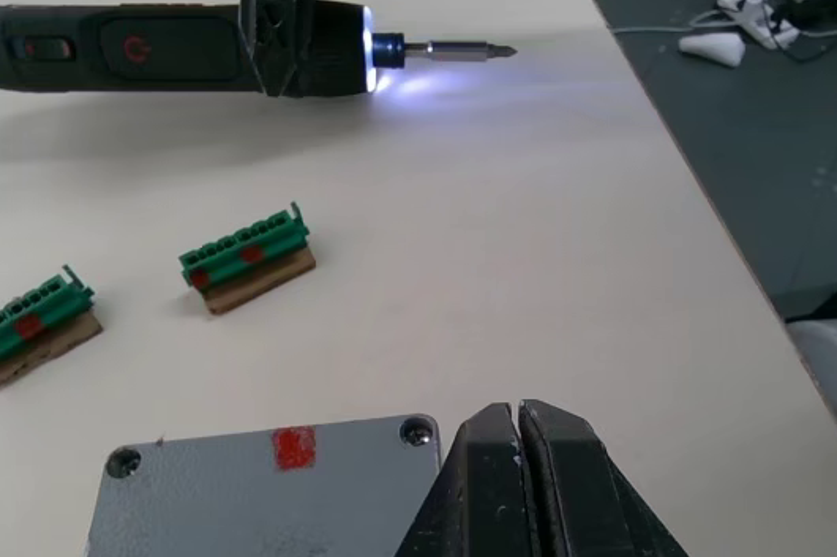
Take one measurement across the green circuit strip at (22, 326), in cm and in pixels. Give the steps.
Real span ≈ 1.5 cm
Endpoints: (8, 303), (32, 342)
Span in pixels = sqrt((32 - 8)^2 + (342 - 303)^2) = 46 px
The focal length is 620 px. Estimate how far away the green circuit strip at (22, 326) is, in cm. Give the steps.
Depth = focal length * real span / span in pixels = 620 * 1.5 / 46 = 20.2 cm
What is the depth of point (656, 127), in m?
0.26
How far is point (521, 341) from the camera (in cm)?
20.5
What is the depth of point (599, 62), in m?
0.29
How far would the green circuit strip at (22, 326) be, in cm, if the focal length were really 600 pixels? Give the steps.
Depth = focal length * real span / span in pixels = 600 * 1.5 / 46 = 19.6 cm
